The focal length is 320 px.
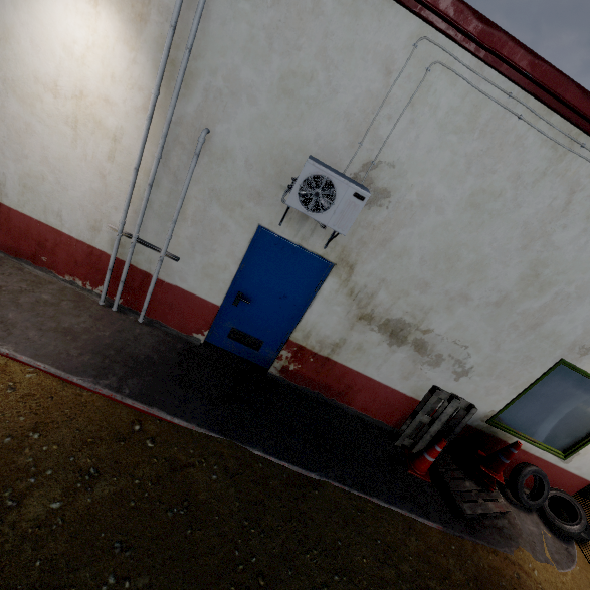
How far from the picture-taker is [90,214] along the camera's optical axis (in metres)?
4.30

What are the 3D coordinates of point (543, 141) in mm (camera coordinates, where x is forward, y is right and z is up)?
(3360, 2688, 1666)

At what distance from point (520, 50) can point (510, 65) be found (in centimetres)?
13

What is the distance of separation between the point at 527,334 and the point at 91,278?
20.7 ft

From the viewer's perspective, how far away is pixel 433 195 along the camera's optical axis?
3740mm

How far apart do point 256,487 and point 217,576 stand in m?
0.88

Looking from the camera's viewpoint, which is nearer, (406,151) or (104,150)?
(406,151)

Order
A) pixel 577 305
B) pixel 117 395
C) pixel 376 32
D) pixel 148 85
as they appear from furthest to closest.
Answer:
pixel 577 305
pixel 117 395
pixel 148 85
pixel 376 32

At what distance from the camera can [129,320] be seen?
4.83m

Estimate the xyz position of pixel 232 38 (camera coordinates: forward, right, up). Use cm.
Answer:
(323, -63, 261)

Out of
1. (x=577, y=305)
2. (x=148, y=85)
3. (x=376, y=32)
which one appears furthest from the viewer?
(x=577, y=305)

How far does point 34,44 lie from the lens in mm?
3442

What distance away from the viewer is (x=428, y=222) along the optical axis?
3.90 m

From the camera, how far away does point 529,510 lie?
18.4 ft

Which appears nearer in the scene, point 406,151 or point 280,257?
point 406,151

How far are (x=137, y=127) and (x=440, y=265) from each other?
160 inches

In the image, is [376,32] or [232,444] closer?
[376,32]

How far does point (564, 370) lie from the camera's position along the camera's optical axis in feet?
15.7

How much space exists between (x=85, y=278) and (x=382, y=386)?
4803mm

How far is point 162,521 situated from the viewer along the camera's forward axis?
10.4ft

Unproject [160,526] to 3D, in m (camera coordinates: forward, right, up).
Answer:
(3.12, -1.26, -2.17)

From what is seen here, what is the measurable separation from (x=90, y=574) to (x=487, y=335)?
5.06 metres

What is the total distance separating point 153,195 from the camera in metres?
4.09
